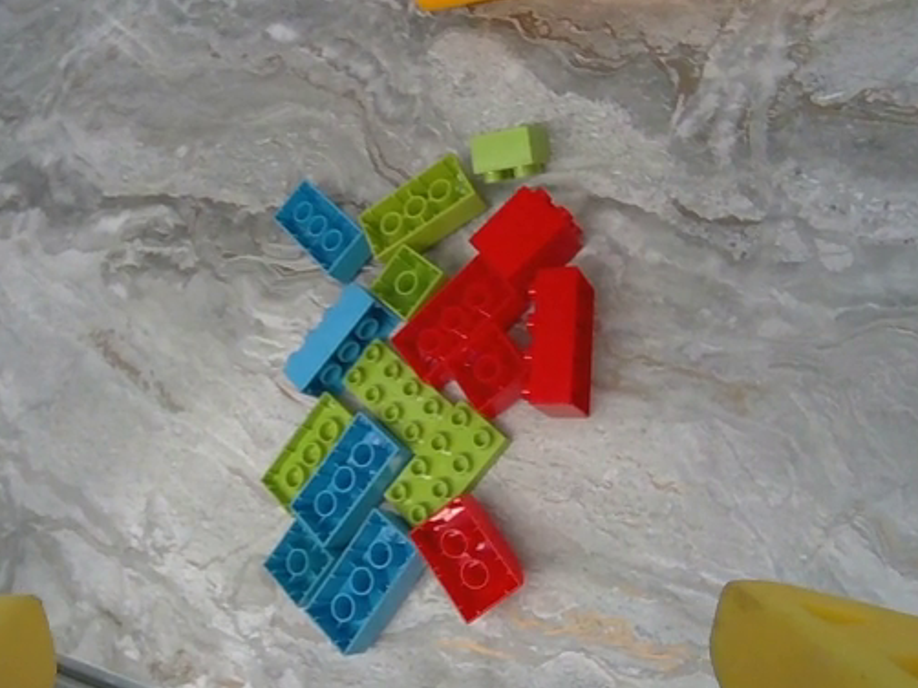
If the image were rotated 180 degrees in its own plane, which side of the blue brick at pixel (311,218) would the red two-by-two brick at pixel (458,542) be on, left or right?
Answer:
Left.
So that the arms' paths don't cross, which object should the right-hand arm in the image handle, the blue brick at pixel (311,218) or the red two-by-two brick at pixel (458,542)?
Answer:
The red two-by-two brick.
